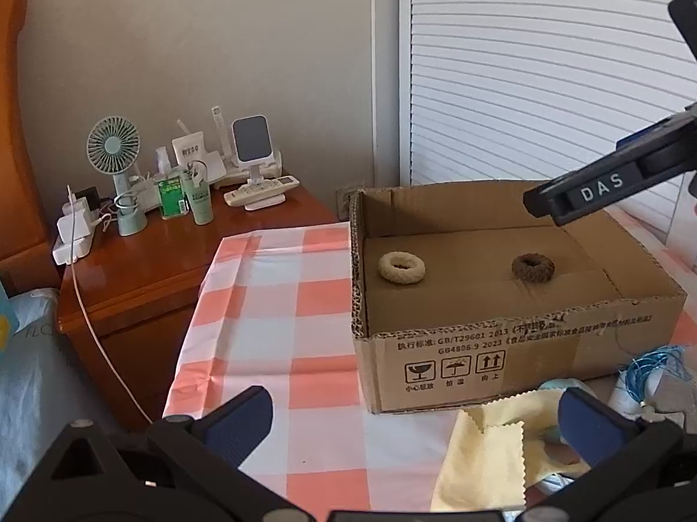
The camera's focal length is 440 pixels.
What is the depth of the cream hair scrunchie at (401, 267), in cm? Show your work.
Actual size ≈ 4.6 cm
Opposite edges: (378, 268), (426, 268)
Size in the image = 426 − 378 = 48 px
Depth = focal length × actual size ÷ size in the image = 440 × 4.6 ÷ 48 = 42.2 cm
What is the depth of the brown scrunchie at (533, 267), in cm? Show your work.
Actual size ≈ 4.3 cm
Opposite edges: (511, 268), (555, 268)
Size in the image = 555 − 511 = 44 px
Depth = focal length × actual size ÷ size in the image = 440 × 4.3 ÷ 44 = 43.0 cm
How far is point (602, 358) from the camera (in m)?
0.315
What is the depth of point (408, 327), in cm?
36.6
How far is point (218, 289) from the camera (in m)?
0.442
